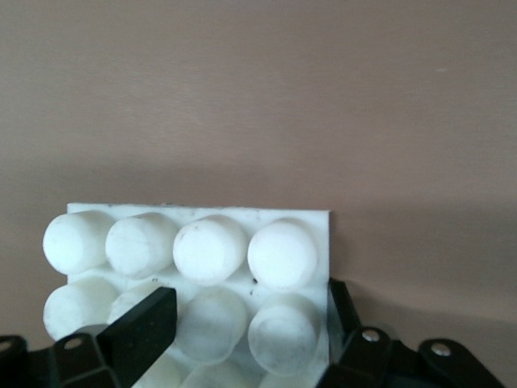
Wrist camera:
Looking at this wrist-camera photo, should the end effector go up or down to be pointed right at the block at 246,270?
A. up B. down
A.
